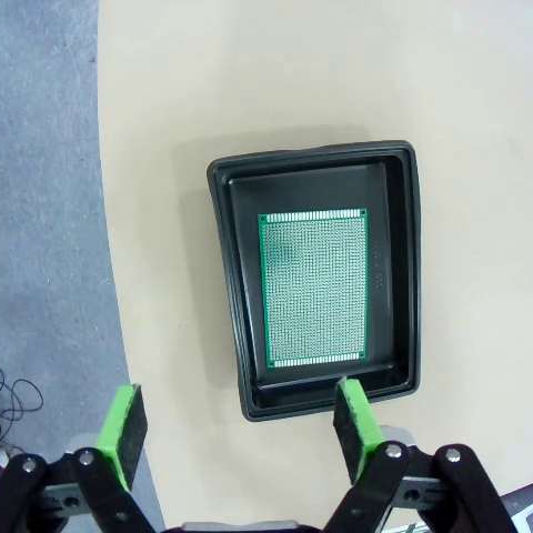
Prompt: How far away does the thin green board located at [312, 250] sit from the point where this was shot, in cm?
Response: Roughly 28.4 cm from the viewpoint.

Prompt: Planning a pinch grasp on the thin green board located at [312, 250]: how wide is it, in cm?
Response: Roughly 7.8 cm.

